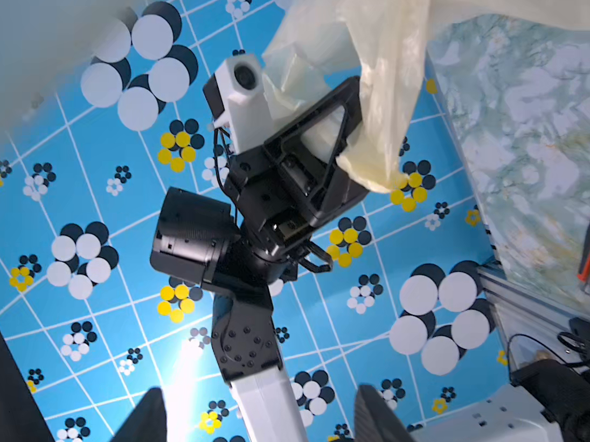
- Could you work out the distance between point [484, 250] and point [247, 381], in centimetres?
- Roughly 61.1 cm.
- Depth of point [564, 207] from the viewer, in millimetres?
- Close to 500 mm.
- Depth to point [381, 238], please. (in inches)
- Looks like 29.6 in.
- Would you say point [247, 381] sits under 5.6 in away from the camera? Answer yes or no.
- no
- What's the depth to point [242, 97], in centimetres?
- The camera is 27.0 cm from point [242, 97].
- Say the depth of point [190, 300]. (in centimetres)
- 71.5 cm or so.
